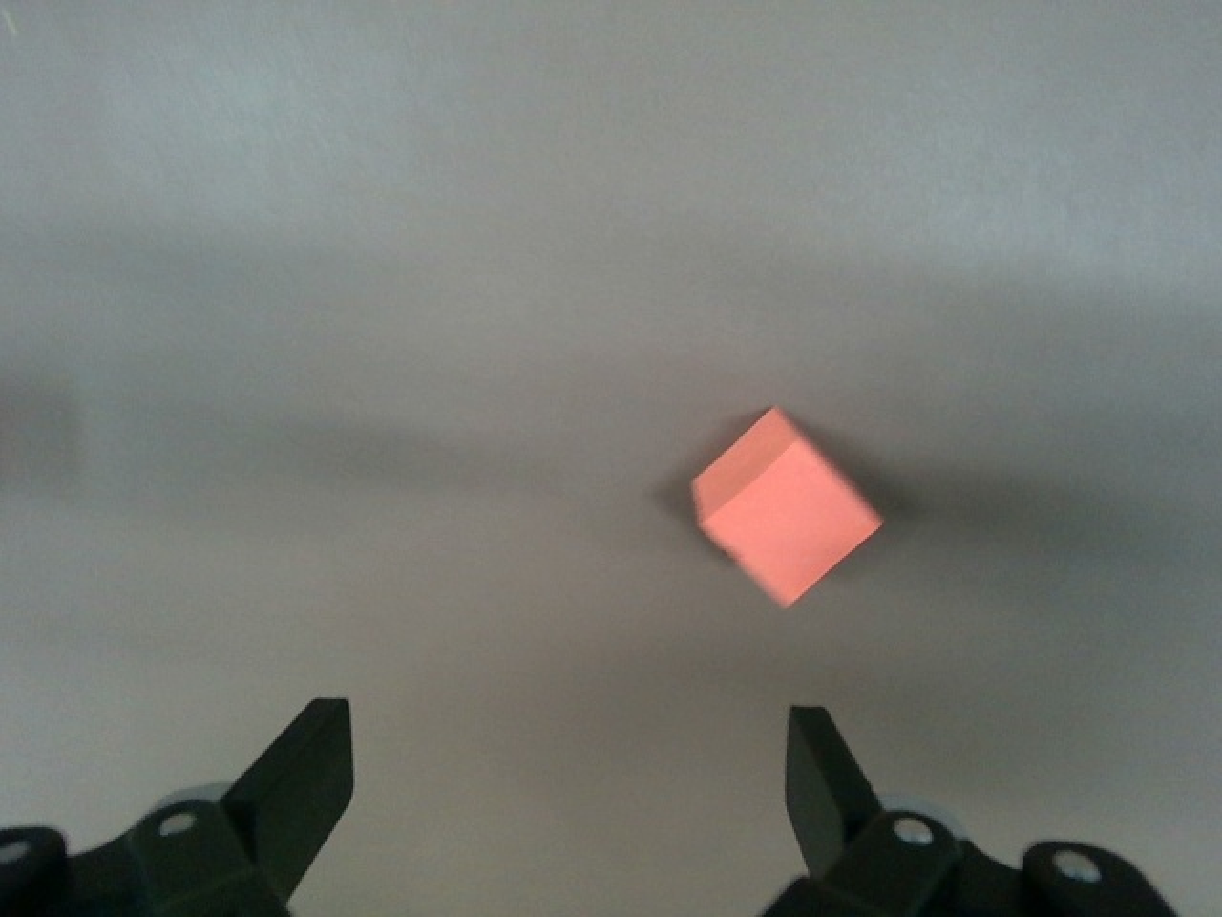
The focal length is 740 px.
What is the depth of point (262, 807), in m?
0.115
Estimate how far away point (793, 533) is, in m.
0.337
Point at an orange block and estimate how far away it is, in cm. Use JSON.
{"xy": [785, 505], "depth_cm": 33.4}
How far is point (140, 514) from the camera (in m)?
0.424
